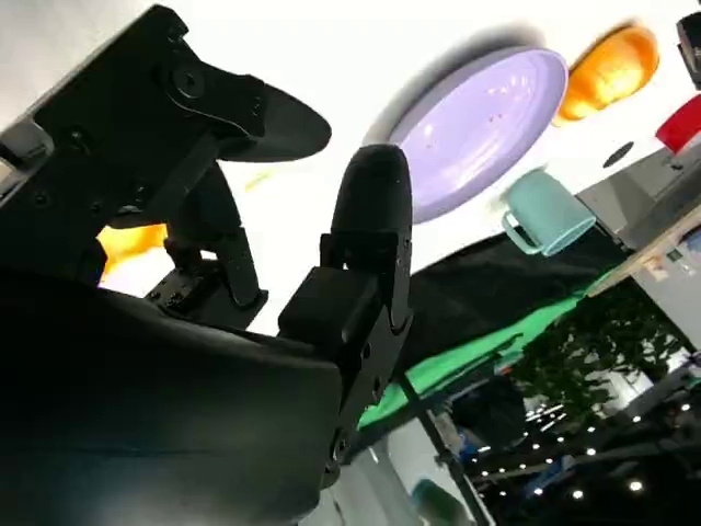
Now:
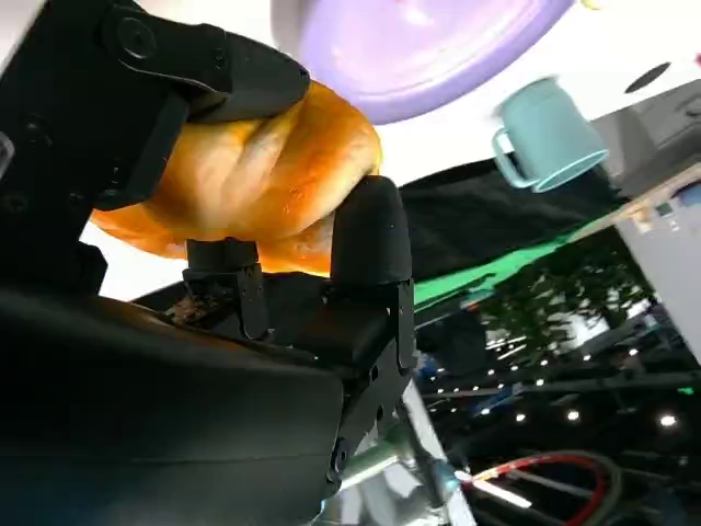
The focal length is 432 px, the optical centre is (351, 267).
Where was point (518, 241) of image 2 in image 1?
[539, 300]
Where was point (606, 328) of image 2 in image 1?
[648, 383]
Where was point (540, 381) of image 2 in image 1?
[591, 451]
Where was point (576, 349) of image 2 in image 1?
[623, 409]
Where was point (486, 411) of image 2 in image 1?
[539, 491]
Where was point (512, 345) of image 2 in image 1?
[553, 414]
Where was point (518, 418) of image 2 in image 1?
[575, 495]
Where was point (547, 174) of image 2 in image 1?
[550, 241]
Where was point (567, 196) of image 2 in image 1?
[576, 255]
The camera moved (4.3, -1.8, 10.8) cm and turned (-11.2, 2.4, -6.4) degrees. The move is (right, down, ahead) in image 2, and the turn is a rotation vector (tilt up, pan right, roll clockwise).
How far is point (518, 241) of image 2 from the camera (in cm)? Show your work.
In image 1: (539, 300)
Lens distortion: small
Without the rotation = (539, 300) rotated by (11.2, -2.4, 6.4) degrees = (518, 235)
Shift in y = 235 - 241 = -6 px, too small to triangulate
Depth by eye ≈ 97.6 cm
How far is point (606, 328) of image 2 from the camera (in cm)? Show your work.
In image 1: (648, 383)
Lens distortion: small
Without the rotation = (648, 383) rotated by (11.2, -2.4, 6.4) degrees = (602, 323)
Shift in y = 323 - 328 = -5 px, too small to triangulate
Depth by eye ≈ 373.1 cm
